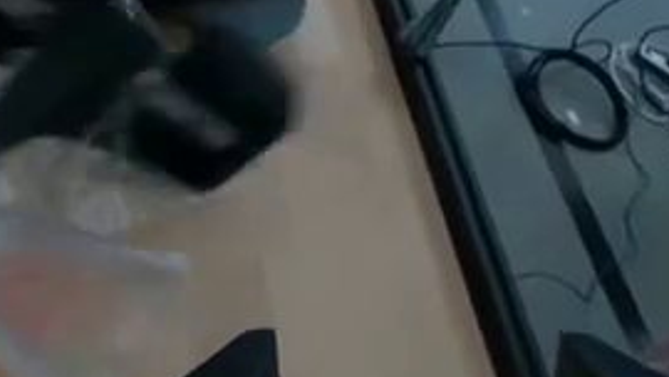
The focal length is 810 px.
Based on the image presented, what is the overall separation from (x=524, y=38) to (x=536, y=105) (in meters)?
0.257

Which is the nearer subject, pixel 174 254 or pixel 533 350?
pixel 174 254

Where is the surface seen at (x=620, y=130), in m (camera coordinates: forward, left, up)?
(1.929, -0.681, 0.138)

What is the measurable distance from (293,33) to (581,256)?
1.244 m

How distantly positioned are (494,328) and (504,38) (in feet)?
5.345

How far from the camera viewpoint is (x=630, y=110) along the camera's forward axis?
6.557 feet

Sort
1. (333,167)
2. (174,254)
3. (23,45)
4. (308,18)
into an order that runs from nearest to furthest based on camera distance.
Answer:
(23,45), (174,254), (333,167), (308,18)

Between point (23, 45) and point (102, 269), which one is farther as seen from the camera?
point (102, 269)

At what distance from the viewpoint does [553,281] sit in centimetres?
156.9

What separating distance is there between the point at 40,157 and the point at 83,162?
0.81 inches

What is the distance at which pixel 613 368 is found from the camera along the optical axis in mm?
88

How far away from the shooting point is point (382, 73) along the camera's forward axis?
0.560 metres

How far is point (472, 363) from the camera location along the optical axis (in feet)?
1.461

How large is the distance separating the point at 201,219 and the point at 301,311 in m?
0.071

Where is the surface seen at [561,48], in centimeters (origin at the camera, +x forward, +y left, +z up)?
(206.5, -57.5, 35.4)

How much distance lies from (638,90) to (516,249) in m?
0.746

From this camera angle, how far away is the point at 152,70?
9.94 inches

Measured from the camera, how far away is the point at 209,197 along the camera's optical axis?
43.6cm

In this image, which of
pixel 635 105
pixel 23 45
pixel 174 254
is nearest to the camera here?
pixel 23 45

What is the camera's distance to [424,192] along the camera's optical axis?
0.510 metres

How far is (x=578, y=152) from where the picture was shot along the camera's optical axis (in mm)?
1839

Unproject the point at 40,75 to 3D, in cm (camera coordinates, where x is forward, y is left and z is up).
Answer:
(22.8, 8.3, 3.2)
